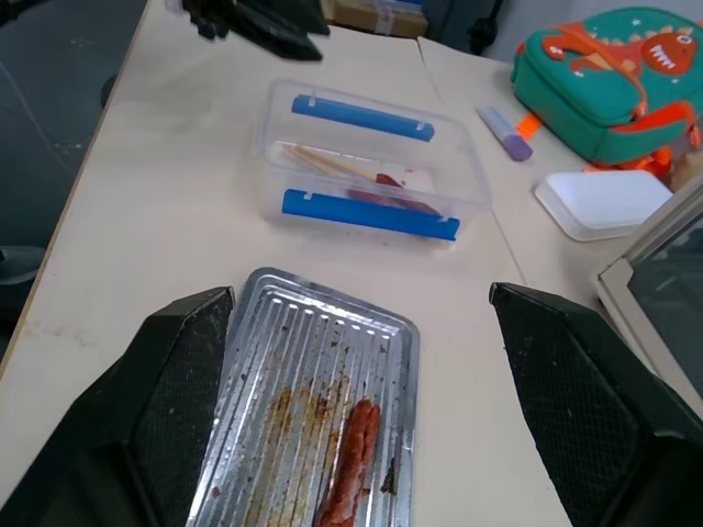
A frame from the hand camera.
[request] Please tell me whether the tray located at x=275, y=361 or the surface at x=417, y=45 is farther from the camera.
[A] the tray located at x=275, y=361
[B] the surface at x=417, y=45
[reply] B
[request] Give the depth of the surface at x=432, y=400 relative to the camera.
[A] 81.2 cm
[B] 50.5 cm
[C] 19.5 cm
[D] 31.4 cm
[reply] D
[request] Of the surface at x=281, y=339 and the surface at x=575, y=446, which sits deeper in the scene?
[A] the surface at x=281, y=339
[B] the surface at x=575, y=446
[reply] A
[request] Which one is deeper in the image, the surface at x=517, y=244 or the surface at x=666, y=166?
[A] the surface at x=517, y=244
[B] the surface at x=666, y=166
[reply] B
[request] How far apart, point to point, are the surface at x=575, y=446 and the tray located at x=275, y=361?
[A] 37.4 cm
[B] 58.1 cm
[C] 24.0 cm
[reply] C
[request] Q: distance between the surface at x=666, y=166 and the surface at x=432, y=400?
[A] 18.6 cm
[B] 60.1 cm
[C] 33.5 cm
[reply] B
